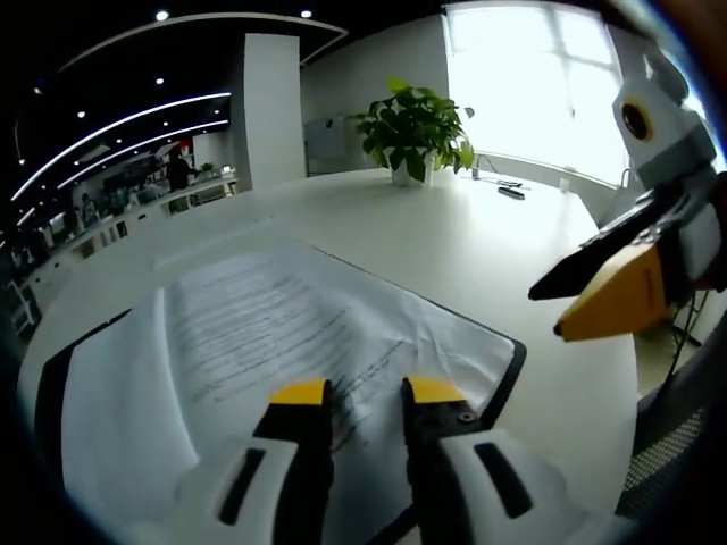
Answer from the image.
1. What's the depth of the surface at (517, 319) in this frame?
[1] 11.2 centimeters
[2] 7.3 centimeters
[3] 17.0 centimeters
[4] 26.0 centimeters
3
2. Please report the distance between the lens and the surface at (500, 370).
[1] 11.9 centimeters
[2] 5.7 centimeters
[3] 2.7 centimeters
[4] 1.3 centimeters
1
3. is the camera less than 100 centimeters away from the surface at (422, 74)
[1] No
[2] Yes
1
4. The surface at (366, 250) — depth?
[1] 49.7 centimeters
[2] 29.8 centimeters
2
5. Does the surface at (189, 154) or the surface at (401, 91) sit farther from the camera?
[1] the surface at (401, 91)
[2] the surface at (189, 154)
2
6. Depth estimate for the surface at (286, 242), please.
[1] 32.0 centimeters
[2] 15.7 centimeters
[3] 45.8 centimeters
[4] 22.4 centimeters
1
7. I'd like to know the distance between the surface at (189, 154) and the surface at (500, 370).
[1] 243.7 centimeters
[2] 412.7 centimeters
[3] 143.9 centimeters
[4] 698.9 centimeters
4
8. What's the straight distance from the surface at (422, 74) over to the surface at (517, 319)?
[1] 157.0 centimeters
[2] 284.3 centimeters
2
